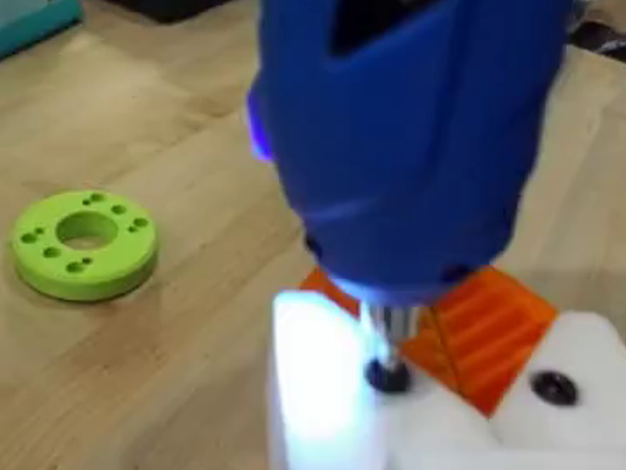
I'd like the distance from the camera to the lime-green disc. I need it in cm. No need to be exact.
40 cm.
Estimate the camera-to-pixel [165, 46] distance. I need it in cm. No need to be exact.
66 cm.
